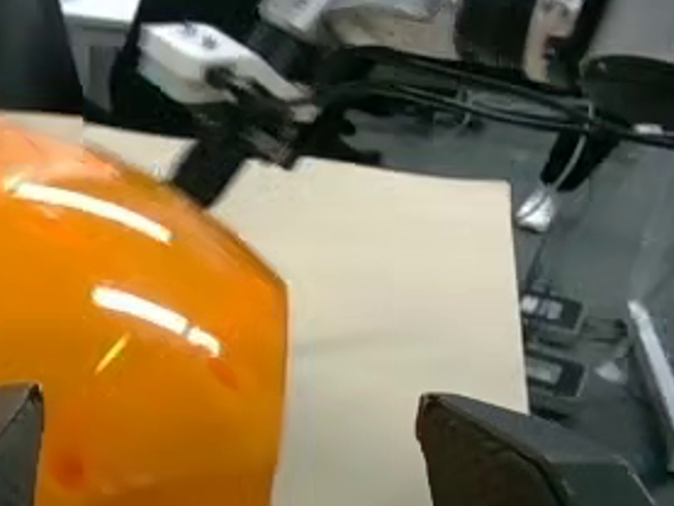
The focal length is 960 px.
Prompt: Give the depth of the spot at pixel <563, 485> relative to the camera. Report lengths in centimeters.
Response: ~7.6 cm.

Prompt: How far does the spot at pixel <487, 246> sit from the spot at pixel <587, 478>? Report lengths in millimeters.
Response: ~693 mm.

